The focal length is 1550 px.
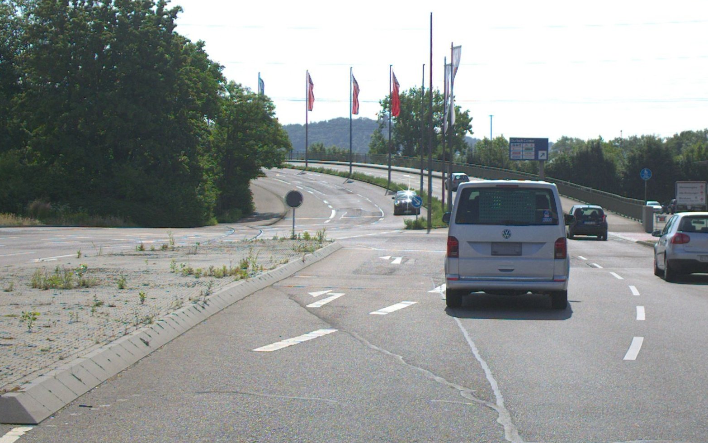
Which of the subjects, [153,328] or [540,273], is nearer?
[153,328]

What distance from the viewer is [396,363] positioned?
49.0ft

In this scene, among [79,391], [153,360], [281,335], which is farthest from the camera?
[281,335]

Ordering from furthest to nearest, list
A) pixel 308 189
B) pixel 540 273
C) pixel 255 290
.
1. pixel 308 189
2. pixel 255 290
3. pixel 540 273

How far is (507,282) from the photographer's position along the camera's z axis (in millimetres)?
22193

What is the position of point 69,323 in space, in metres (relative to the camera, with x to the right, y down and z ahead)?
(-3.08, 1.10, 16.81)

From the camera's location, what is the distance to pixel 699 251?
3150 cm

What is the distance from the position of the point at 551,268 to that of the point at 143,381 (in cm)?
1011

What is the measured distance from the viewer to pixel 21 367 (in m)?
12.3

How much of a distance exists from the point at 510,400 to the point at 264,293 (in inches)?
520

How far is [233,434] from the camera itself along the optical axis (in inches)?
401

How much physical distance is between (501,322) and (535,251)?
79.8 inches

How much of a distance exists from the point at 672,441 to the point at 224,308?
450 inches

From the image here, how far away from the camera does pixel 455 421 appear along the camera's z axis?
35.6 ft

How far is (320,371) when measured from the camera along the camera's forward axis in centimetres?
1419

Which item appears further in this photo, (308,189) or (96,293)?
(308,189)

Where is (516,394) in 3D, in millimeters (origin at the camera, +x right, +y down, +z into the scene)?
(1315, 1391, 12503)

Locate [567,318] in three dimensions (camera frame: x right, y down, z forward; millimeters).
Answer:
(2974, 1345, 21567)

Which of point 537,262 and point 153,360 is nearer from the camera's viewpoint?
point 153,360

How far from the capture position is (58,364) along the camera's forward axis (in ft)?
41.7

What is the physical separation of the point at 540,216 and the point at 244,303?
450 cm

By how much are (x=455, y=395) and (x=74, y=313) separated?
281 inches

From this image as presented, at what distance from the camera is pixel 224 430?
10.5m
